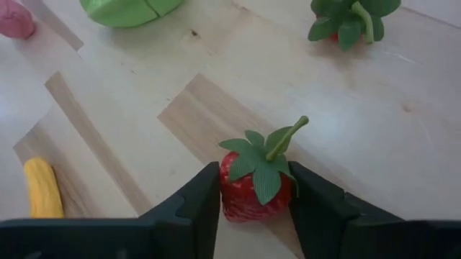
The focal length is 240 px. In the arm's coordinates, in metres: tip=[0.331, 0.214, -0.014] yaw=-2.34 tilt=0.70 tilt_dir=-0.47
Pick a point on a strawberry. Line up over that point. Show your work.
Strawberry: at (251, 189)
Spot straight below the gripper: (254, 170)
Error right in the image ≈ 0.001 m
Error up in the image ≈ -0.010 m
Image right, in the arm's axes = (cos(yaw), sin(yaw)) = (cos(-2.34), sin(-2.34)) = (-0.696, -0.718)
Image up, in the arm's axes = (-sin(yaw), cos(yaw)) = (0.718, -0.696)
Move = error right · image right + error up · image up = 0.001 · (-0.696, -0.718) + (-0.010) · (0.718, -0.696) = (-0.008, 0.006) m
Goal = tip + move = (0.331, 0.214) + (-0.008, 0.006) = (0.323, 0.220) m
Distance to move = √((-0.008)² + 0.006²) = 0.010 m
Lined up already (within 0.02 m)? 0.010 < 0.02, so yes
